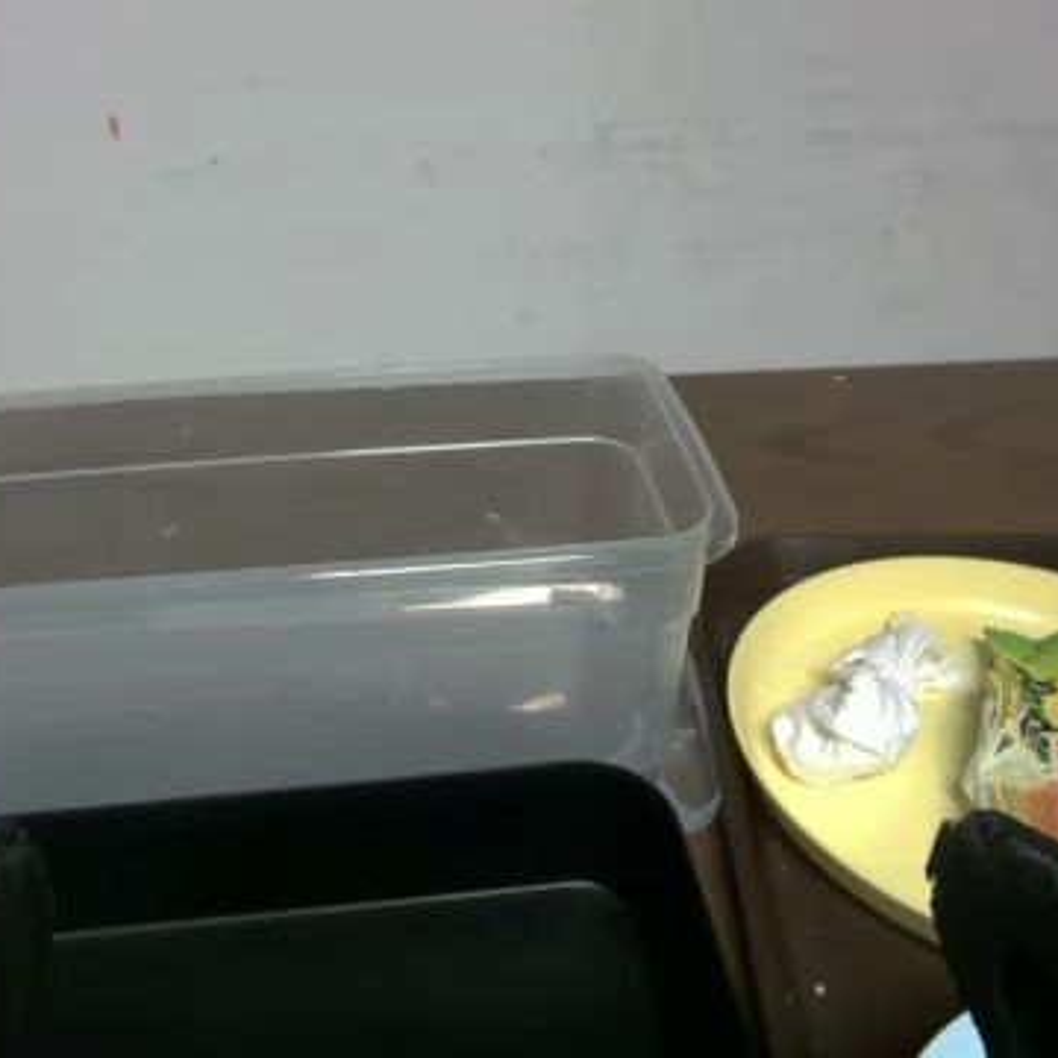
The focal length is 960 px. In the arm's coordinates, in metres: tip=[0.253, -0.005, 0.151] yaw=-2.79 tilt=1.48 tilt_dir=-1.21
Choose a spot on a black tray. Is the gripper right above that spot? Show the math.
Black tray: at (330, 912)
Where the gripper would land: below the image
Error right in the image ≈ -0.047 m
Error up in the image ≈ 0.115 m
Image right, in the arm's axes = (cos(yaw), sin(yaw)) = (cos(-2.79), sin(-2.79)) = (-0.939, -0.344)
Image up, in the arm's axes = (-sin(yaw), cos(yaw)) = (0.344, -0.939)
Move = error right · image right + error up · image up = -0.047 · (-0.939, -0.344) + 0.115 · (0.344, -0.939) = (0.084, -0.092) m
Goal = tip + move = (0.253, -0.005) + (0.084, -0.092) = (0.337, -0.097) m
Length of the move = √(0.084² + (-0.092)²) = 0.125 m
Lined up (within 0.02 m)? 0.125 ≥ 0.02, so no
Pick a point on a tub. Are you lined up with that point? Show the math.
Tub: at (186, 589)
Where the gripper would land: below the image
Error right in the image ≈ -0.080 m
Error up in the image ≈ 0.145 m
Image right, in the arm's axes = (cos(yaw), sin(yaw)) = (cos(-2.79), sin(-2.79)) = (-0.939, -0.344)
Image up, in the arm's axes = (-sin(yaw), cos(yaw)) = (0.344, -0.939)
Move = error right · image right + error up · image up = -0.080 · (-0.939, -0.344) + 0.145 · (0.344, -0.939) = (0.125, -0.109) m
Goal = tip + move = (0.253, -0.005) + (0.125, -0.109) = (0.378, -0.114) m
Length of the move = √(0.125² + (-0.109)²) = 0.166 m
Lined up (within 0.02 m)? 0.166 ≥ 0.02, so no
